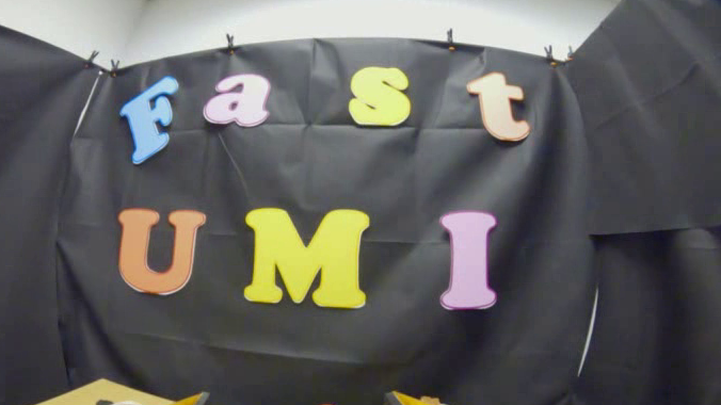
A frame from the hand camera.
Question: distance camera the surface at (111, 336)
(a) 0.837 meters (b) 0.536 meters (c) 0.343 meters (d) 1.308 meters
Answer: a

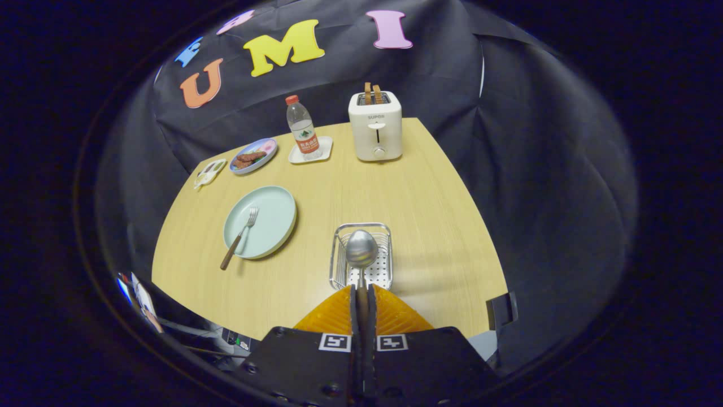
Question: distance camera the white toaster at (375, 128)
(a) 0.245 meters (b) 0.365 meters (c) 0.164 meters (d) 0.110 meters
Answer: b

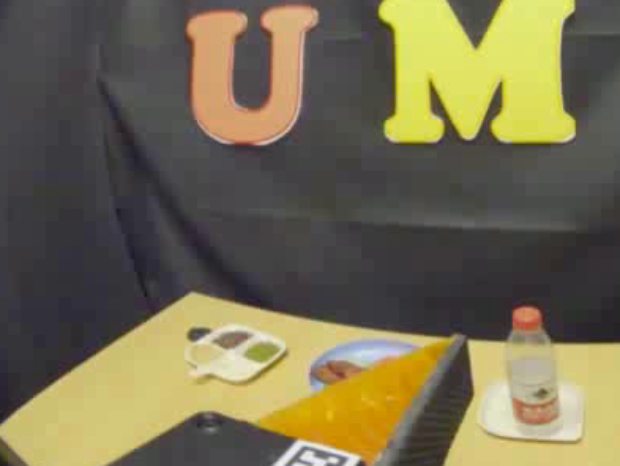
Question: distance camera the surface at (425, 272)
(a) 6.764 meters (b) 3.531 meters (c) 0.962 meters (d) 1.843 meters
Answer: c

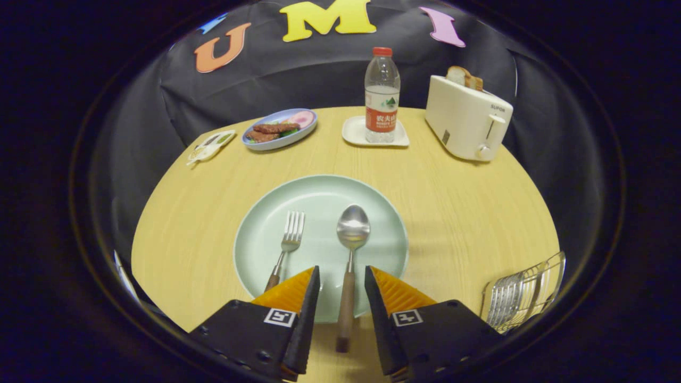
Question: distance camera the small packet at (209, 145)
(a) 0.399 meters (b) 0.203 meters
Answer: a

